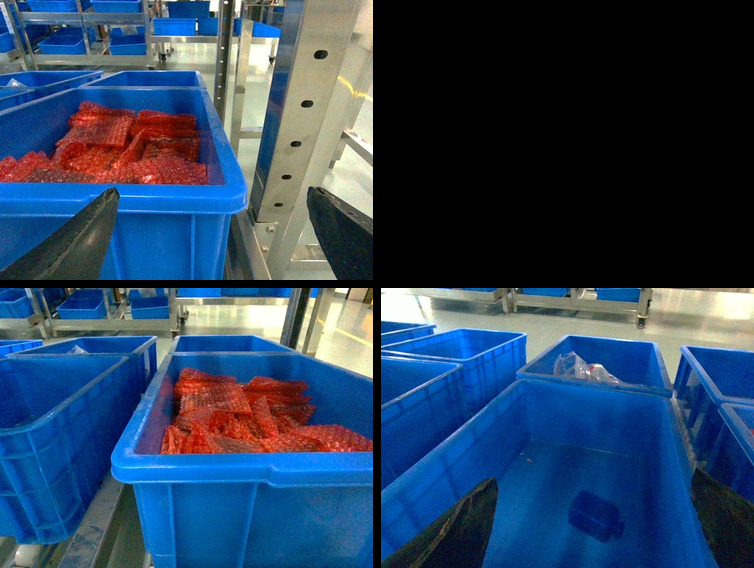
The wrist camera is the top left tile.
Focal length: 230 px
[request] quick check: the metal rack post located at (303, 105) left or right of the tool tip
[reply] right
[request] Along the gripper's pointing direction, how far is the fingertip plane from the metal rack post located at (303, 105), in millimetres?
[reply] 158 millimetres
